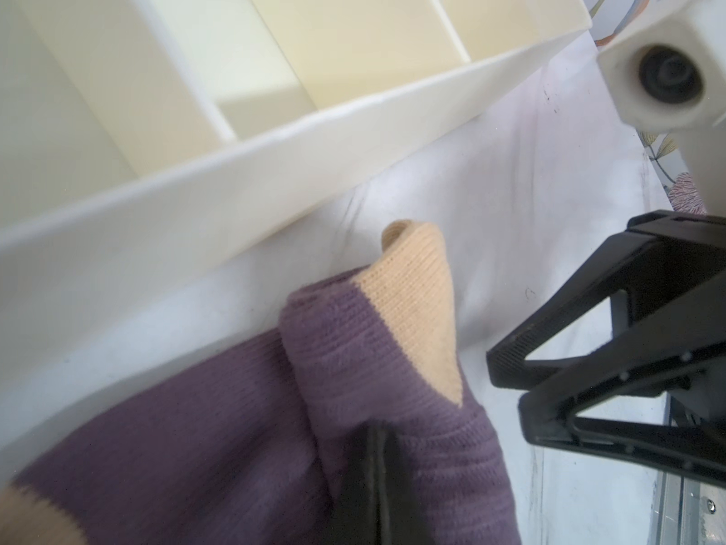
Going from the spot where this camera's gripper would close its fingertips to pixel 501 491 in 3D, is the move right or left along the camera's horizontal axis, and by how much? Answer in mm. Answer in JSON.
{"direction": "right", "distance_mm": 35}

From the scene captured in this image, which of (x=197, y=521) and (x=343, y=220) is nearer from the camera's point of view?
(x=197, y=521)

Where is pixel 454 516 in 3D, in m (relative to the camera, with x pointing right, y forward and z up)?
(0.025, 0.082, -0.061)

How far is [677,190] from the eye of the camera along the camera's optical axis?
493 millimetres

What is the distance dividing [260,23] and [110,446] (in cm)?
14.4

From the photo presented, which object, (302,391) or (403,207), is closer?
(302,391)

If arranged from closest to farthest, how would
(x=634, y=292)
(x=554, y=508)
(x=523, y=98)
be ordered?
1. (x=634, y=292)
2. (x=554, y=508)
3. (x=523, y=98)

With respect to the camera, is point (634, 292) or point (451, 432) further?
point (634, 292)

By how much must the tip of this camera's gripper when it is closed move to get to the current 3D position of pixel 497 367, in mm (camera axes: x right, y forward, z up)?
(51, 28, 13)

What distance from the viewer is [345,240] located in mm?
128

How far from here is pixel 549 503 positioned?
157 millimetres

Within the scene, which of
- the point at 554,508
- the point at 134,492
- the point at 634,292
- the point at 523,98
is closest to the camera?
the point at 134,492

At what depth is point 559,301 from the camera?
0.388 ft

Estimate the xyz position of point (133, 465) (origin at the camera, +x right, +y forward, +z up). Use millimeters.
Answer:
(-56, 78, -44)

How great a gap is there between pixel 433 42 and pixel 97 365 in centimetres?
12.0

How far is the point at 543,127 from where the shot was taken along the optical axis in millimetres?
262

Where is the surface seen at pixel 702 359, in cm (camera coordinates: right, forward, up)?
(9.4, 8.0, -2.2)

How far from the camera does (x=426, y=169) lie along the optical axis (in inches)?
6.48

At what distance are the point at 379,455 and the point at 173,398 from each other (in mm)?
57

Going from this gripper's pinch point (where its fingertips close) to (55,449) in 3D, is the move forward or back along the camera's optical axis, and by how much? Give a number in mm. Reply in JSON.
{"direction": "back", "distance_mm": 22}

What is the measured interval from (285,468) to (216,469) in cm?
1.9

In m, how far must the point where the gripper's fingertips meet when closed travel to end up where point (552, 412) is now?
0.058

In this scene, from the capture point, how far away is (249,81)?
4.67 inches

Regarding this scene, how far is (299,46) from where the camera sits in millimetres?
118

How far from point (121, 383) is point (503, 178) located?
0.221m

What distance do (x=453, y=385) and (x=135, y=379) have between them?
87 millimetres

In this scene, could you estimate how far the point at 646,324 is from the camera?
3.48 inches
